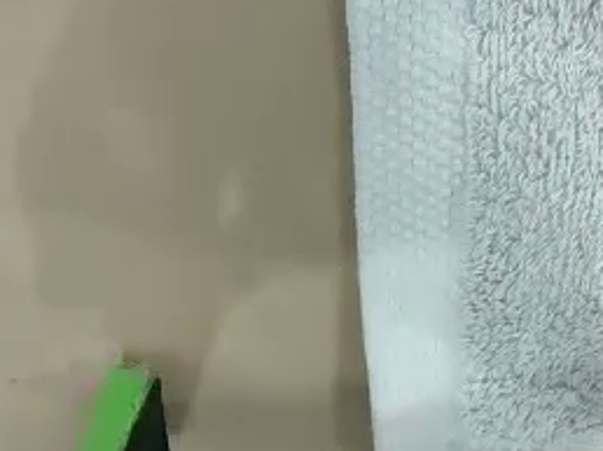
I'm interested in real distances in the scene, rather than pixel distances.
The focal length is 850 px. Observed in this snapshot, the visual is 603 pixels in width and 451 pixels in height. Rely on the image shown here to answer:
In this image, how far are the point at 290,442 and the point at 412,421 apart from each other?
23 mm

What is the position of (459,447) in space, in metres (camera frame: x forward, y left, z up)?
(0.155, -0.029, -0.042)

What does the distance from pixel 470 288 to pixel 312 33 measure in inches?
1.99

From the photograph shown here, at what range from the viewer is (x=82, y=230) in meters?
0.137

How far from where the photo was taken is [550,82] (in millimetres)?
125

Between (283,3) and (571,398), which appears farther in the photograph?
(571,398)

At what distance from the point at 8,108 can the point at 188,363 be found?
5.4 centimetres

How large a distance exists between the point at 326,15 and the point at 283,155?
0.023 metres

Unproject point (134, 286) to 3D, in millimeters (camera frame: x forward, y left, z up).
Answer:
(141, 28, -10)

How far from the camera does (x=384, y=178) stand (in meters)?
0.132

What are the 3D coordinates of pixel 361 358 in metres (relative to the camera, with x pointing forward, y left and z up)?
(0.147, -0.010, -0.023)

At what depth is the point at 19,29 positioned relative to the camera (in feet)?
0.402

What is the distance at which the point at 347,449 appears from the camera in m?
0.156

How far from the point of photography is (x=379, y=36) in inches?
4.81

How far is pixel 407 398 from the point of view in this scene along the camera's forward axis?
150 mm

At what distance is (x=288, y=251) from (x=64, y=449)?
62 mm

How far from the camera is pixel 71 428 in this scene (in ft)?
0.508

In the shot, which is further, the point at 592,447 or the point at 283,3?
the point at 592,447

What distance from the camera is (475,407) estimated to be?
0.496 feet

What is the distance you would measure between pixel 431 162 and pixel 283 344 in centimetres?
4.1
